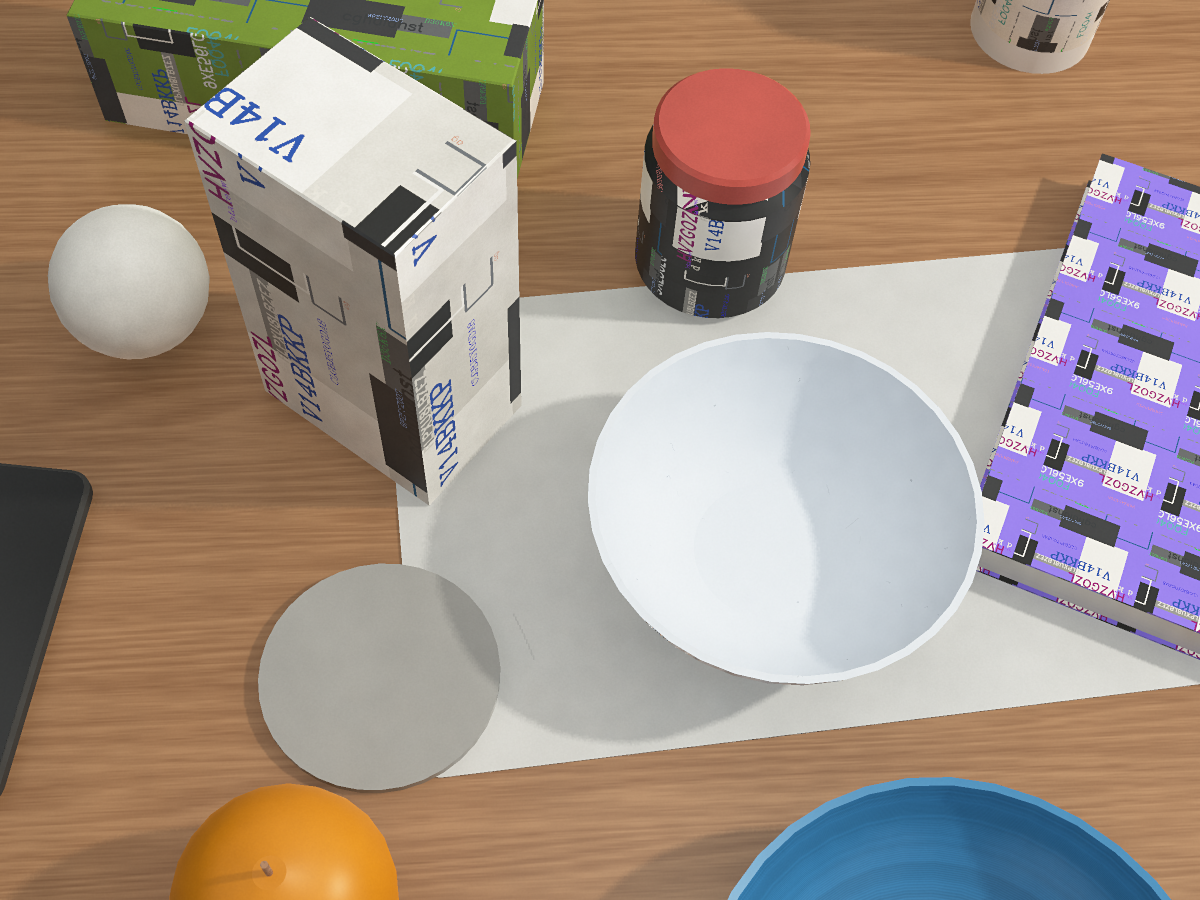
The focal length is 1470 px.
Has the coaster at pixel (379, 678) got more than 30 centimeters of space between it and the camera? Return JSON. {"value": true}
Is it the bowl at pixel (786, 508) or the box at pixel (369, 252) that's farther from the camera? Return JSON. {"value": "bowl"}
For this image, is the camera closer to the spot at pixel (523, 347) or not, when compared with the spot at pixel (825, 898)? Return JSON. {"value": false}
Looking at this photo, what's the depth of the jar at pixel (721, 192) (cm)? Return JSON. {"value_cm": 59.9}
